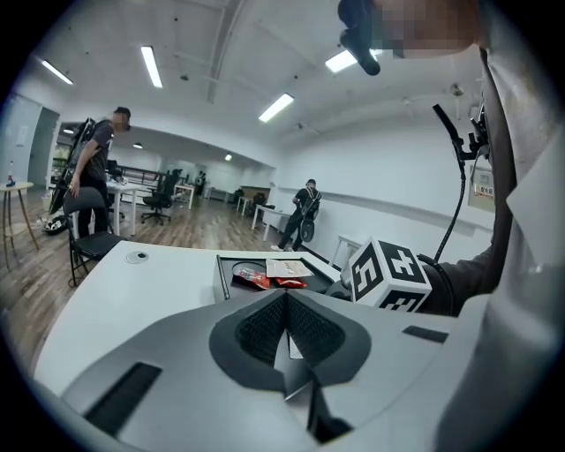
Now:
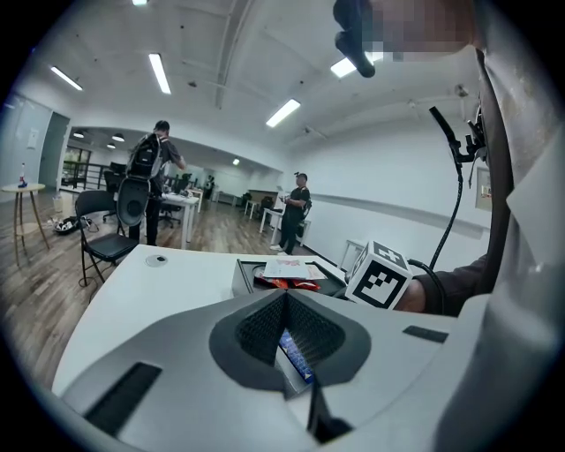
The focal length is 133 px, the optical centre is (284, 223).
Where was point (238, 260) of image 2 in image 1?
[218, 256]
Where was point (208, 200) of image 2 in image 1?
[200, 197]
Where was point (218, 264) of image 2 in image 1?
[200, 261]
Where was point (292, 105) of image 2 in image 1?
[286, 100]
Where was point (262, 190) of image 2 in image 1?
[255, 186]
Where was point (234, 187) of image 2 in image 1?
[226, 183]
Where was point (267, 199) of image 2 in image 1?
[259, 195]
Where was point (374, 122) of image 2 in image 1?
[368, 119]
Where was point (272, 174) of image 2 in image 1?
[265, 170]
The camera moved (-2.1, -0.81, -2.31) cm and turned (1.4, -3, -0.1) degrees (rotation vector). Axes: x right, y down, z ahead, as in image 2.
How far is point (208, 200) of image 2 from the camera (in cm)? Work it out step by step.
Same point in image 1: (200, 197)
Lens distortion: too large to triangulate
Depth by eye ≈ 544.1 cm
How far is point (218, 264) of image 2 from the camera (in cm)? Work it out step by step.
Same point in image 1: (200, 261)
Lens distortion: too large to triangulate
Depth by eye ≈ 38.5 cm
